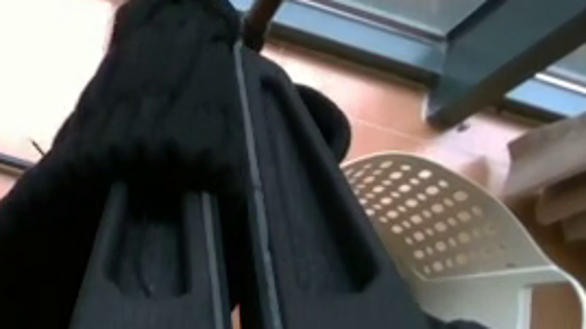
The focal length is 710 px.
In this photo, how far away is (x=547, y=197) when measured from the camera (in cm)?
153.5

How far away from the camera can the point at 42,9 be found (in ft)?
4.433

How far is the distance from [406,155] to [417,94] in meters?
0.452

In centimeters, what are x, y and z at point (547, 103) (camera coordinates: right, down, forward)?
(52.7, -13.4, 160.8)

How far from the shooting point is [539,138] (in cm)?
150.1

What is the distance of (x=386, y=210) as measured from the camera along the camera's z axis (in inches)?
53.57

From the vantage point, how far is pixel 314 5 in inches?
59.08

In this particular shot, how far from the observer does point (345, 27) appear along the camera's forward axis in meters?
1.510

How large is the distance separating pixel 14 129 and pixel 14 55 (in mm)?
154

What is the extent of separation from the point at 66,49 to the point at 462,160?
865 mm

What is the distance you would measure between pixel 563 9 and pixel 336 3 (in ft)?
1.462

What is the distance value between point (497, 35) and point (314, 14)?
353 mm

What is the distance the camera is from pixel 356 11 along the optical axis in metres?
1.521

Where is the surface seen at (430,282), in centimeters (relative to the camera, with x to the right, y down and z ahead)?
(24.3, 21.2, 138.5)

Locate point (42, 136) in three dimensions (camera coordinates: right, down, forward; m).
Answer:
(-0.473, -0.051, 1.283)

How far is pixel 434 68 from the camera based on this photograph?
5.110ft

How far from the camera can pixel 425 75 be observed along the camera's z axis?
5.143 feet
